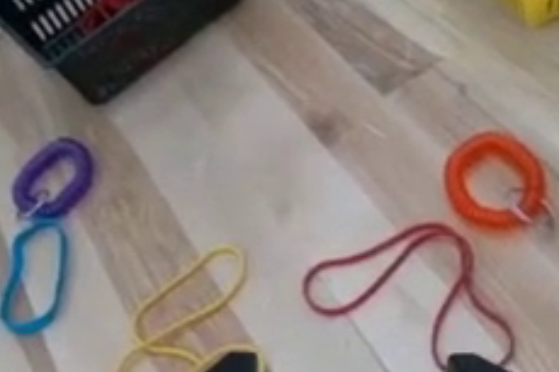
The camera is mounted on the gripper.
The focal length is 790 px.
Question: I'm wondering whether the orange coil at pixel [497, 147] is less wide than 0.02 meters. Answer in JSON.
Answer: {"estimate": false}

